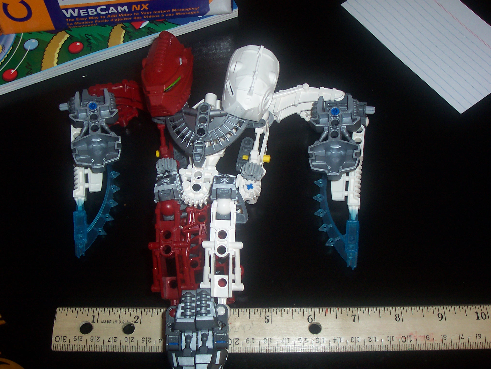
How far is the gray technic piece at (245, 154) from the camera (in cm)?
41.8
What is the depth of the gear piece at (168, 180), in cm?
38.8
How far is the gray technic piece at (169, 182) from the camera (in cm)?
38.8
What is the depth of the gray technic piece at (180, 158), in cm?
41.6
